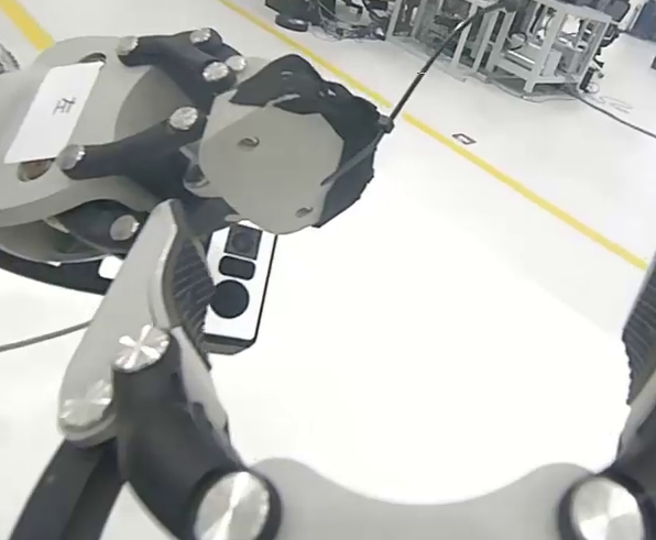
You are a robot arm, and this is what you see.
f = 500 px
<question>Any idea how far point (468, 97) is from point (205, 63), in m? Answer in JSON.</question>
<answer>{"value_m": 3.49}</answer>
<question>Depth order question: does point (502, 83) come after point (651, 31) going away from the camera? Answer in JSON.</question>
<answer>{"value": false}</answer>
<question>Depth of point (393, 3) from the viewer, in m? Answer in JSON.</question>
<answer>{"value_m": 3.84}</answer>
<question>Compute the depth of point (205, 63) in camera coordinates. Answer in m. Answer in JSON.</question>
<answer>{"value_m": 0.16}</answer>
